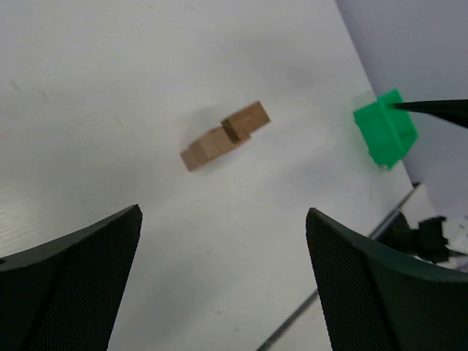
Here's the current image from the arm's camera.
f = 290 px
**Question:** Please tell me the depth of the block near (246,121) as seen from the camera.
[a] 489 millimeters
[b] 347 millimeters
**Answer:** [b]

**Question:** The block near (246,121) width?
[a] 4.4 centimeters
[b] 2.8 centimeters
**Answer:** [b]

